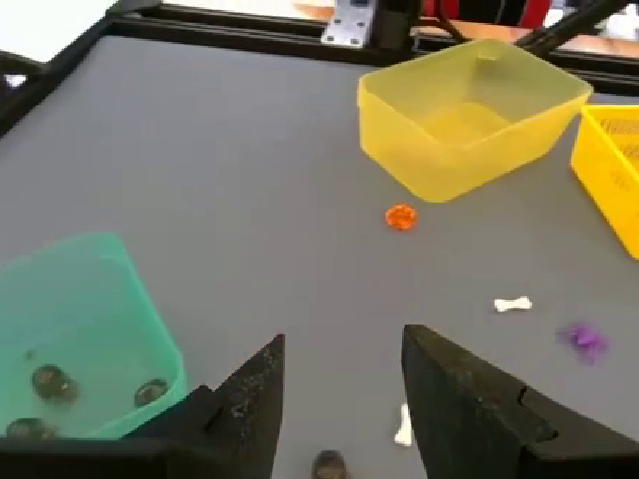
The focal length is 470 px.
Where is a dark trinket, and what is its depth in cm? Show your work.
Location: (328, 469)
Endpoints: (312, 474), (349, 474)
Apparent span = 349 - 312 = 37 px
Physical span ≈ 1.9 cm
Distance from the camera = focal length * physical span / apparent span = 470 * 1.9 / 37 = 24.1 cm
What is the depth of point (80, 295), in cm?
30.9
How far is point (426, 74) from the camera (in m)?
0.458
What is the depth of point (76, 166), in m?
0.432
